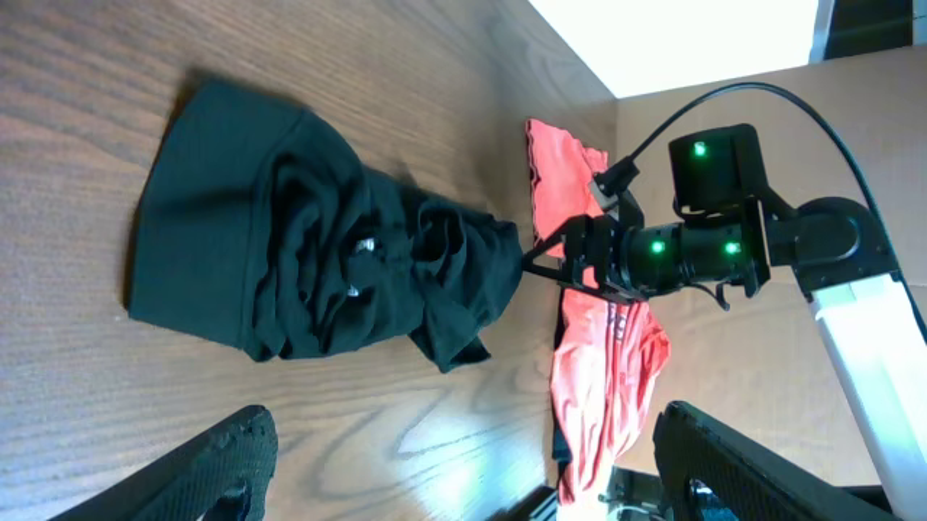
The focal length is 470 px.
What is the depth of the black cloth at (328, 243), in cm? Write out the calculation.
True span ≈ 15.1 cm
Edge pixels: (290, 357), (357, 160)
Span in pixels = sqrt((357 - 290)^2 + (357 - 160)^2) = 208 px
Distance = focal length * true span / span in pixels = 470 * 15.1 / 208 = 34.1 cm
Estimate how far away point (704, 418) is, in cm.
8.2
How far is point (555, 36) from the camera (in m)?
0.764
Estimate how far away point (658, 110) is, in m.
1.003
